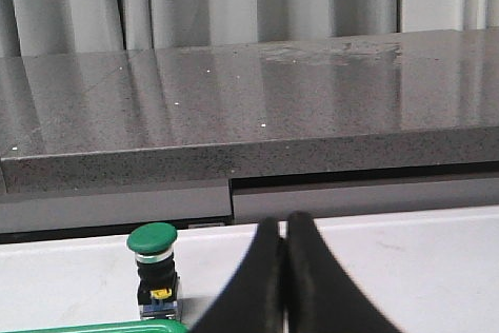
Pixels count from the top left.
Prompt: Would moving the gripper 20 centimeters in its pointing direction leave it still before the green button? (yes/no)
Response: Yes.

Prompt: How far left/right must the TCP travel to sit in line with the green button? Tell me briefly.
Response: Close to 10.3 centimeters to the left.

